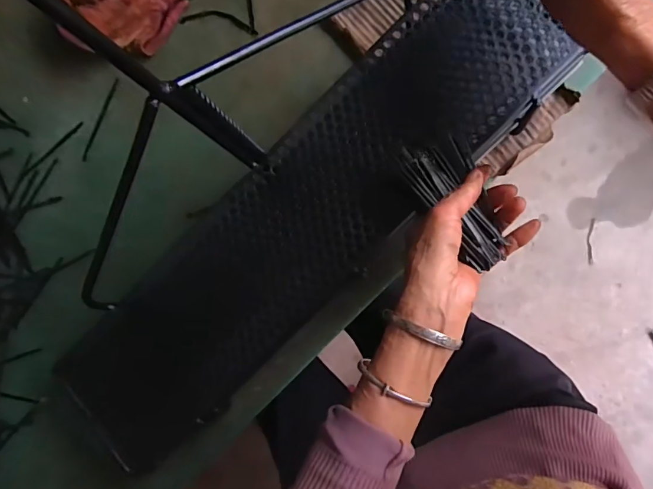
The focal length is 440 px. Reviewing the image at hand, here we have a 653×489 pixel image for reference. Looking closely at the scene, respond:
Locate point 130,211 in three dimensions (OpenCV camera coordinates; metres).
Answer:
(-0.211, -0.035, 0.488)

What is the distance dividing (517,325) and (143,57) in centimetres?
91.1

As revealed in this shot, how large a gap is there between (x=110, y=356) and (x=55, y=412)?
122 mm

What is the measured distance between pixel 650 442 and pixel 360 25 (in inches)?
40.92

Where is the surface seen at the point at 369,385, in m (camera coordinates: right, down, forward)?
(0.032, 0.104, 0.316)

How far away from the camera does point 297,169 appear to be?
17.12 inches

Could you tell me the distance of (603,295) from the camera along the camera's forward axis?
98.7 cm

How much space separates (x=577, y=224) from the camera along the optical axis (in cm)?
99.0

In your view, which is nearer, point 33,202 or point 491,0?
point 491,0

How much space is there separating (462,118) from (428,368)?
223mm

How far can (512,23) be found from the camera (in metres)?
0.39

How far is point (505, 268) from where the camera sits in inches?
40.49

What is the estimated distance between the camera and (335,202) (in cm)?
42.2

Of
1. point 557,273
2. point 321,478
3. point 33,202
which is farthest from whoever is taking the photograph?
point 557,273

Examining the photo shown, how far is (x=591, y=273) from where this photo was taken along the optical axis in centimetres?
99.0

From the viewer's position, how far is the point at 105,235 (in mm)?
351

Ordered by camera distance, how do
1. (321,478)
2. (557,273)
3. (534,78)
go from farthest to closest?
(557,273) → (534,78) → (321,478)

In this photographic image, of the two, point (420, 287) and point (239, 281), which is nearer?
point (420, 287)

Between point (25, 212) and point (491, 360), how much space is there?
0.59m

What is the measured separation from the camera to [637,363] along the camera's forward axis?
0.95 meters

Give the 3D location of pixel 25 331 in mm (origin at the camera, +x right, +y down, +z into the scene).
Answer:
(-373, 109, 558)

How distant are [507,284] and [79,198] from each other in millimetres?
878

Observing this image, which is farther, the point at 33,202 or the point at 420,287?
the point at 33,202
